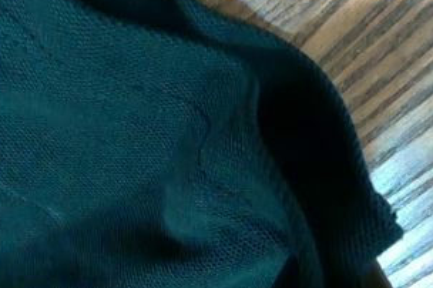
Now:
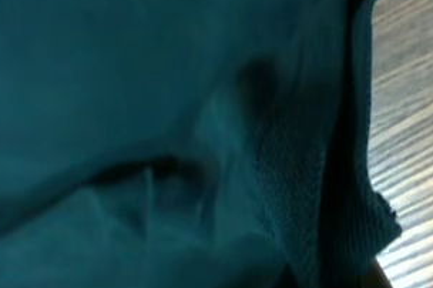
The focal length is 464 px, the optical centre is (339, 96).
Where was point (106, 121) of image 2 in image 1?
out of view
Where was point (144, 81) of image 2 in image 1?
out of view
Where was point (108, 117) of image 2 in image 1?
out of view
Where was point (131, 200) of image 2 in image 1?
out of view
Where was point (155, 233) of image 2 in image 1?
out of view
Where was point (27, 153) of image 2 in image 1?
out of view
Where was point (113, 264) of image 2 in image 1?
out of view
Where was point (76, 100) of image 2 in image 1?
out of view
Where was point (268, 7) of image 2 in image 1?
out of view
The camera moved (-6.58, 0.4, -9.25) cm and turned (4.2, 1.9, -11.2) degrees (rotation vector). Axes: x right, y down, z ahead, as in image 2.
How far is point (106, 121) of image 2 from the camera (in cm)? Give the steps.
Same point in image 1: out of view, so can't triangulate
Estimated depth ≈ 19.9 cm
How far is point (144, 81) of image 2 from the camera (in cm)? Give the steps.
Same point in image 1: out of view, so can't triangulate
Estimated depth ≈ 19.1 cm
